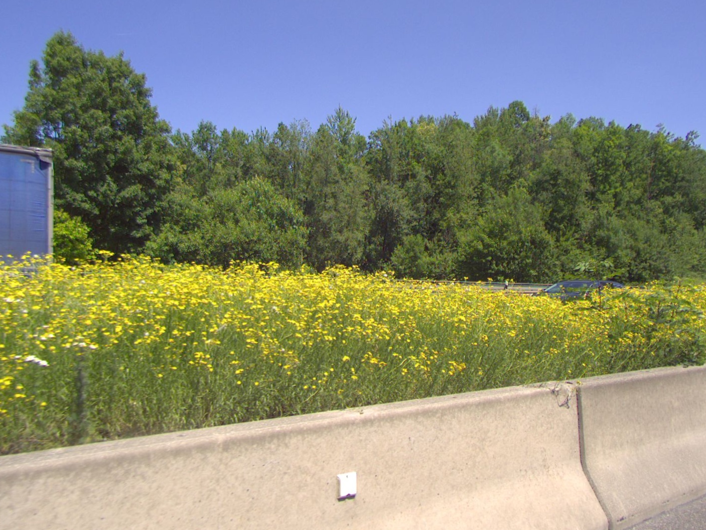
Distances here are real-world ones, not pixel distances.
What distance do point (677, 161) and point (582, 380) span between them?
79891mm

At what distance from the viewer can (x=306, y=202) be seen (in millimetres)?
63305

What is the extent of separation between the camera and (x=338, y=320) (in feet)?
10.2

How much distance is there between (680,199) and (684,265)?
9634 mm

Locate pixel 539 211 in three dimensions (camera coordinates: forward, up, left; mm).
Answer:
(57319, 5739, -20761)

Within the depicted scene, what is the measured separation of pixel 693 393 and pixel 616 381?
1.13m

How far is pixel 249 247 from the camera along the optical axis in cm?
2382

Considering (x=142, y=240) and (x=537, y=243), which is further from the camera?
(x=537, y=243)

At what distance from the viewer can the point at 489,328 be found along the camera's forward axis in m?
3.69

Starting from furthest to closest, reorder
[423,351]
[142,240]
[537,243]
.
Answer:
[537,243]
[142,240]
[423,351]

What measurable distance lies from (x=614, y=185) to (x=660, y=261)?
1169 cm

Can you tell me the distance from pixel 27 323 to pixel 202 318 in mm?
815

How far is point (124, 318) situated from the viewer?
2.34 m

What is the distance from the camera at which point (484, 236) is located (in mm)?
45541

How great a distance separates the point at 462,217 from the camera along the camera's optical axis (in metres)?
56.0

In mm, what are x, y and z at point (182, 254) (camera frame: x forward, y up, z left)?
(23025, 516, 8249)

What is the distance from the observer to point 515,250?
1751 inches

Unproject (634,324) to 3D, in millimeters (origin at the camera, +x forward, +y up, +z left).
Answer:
(4296, -478, -2330)

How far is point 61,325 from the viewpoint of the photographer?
6.90 ft

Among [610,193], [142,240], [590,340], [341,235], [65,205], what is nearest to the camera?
[590,340]

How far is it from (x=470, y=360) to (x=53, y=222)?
422 inches

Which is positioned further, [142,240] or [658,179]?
[658,179]

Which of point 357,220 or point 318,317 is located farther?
point 357,220
